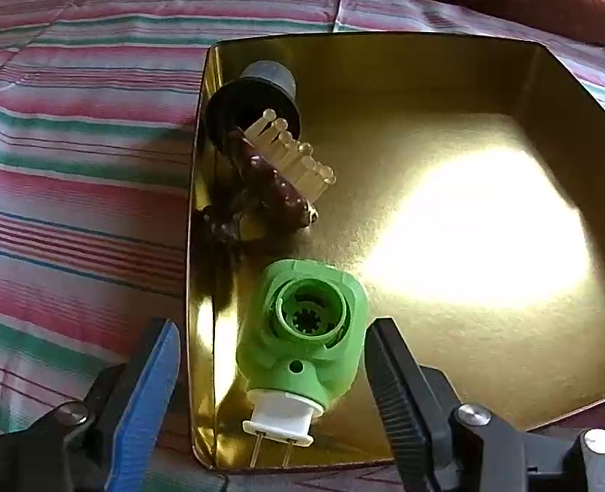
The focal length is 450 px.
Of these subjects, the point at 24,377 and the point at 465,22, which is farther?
the point at 465,22

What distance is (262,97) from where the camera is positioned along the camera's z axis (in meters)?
0.247

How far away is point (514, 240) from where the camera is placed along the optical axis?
258 mm

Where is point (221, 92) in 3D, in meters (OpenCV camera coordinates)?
(-0.046, -0.089, 0.247)

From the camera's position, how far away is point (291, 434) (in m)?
0.157

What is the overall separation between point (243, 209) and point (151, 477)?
14.3 centimetres

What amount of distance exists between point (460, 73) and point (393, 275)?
7.59 inches

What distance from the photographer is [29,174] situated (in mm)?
285

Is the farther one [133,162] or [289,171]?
[133,162]

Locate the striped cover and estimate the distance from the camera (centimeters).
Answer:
(25, 151), 30.0 centimeters

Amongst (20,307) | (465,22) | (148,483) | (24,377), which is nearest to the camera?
(148,483)

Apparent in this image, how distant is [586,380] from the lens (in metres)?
0.203

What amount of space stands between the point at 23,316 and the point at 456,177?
28.4cm

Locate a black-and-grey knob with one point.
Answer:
(254, 104)

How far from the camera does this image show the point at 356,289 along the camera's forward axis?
191 mm

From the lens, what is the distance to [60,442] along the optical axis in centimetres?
6.5

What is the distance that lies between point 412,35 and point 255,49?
4.67 inches

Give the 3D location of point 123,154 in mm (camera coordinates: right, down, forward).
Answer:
(-127, -64, 296)

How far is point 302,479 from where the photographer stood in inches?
7.06
